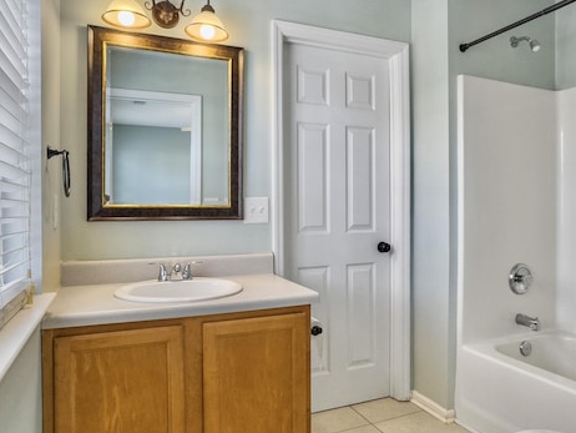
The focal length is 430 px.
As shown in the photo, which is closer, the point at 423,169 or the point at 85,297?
the point at 85,297

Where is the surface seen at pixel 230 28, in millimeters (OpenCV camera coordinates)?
(-290, -957, 2213)

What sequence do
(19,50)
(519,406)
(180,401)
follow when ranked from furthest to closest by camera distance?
(519,406) → (180,401) → (19,50)

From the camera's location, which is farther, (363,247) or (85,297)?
(363,247)

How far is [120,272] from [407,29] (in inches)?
83.0

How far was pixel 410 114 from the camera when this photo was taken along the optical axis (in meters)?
2.56

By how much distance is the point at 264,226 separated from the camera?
230cm

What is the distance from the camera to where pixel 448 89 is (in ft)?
7.51

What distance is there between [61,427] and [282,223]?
50.4 inches

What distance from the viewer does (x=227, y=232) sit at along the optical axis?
2.23 meters

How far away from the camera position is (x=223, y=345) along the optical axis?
1.63 meters

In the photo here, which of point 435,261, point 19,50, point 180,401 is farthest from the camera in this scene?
point 435,261

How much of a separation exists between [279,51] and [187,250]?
1130mm

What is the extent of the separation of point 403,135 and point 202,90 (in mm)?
1174

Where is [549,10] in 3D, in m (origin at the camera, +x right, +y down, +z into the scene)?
(1.19, -0.93, 1.88)

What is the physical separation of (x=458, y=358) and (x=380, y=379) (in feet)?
1.72

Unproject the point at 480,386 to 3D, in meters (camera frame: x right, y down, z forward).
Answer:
(0.99, 0.87, 2.17)

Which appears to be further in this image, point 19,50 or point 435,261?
point 435,261

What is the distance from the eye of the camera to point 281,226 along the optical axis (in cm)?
231

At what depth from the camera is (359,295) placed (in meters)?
2.56

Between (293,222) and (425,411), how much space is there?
132 centimetres

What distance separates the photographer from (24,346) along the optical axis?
3.87 feet

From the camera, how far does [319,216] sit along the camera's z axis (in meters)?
2.47
